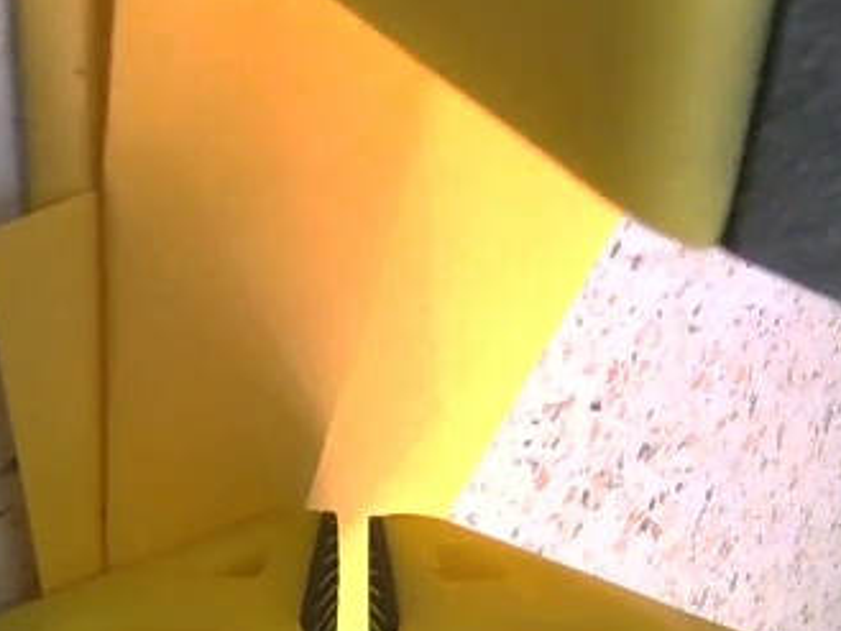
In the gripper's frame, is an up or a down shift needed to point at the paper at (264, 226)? Up.
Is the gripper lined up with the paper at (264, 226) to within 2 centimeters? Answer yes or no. No.
